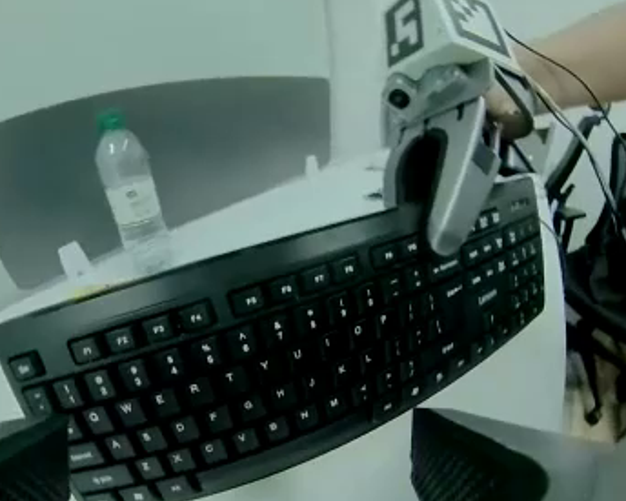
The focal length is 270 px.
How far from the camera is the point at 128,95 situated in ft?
1.05

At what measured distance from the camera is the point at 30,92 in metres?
0.34

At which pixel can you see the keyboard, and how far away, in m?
(286, 357), 0.132 m

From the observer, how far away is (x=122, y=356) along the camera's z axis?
0.316 feet

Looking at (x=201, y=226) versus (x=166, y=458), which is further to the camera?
(x=201, y=226)

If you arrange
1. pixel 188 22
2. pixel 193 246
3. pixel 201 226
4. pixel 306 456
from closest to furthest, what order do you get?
pixel 306 456
pixel 193 246
pixel 201 226
pixel 188 22

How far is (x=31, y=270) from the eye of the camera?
26.3 cm

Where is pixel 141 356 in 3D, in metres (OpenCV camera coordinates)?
(-0.075, 0.047, 0.100)

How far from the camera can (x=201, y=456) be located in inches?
4.35

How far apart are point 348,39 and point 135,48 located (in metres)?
0.84

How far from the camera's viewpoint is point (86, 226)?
32.0cm

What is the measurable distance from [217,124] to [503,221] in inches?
18.02

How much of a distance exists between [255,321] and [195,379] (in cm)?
4.1

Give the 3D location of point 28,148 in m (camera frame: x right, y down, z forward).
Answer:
(-0.351, -0.144, 0.226)

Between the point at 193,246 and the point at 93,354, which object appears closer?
the point at 93,354

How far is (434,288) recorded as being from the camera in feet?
0.57

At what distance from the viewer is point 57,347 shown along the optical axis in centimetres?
8.2

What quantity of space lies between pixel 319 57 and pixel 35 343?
1.27 metres
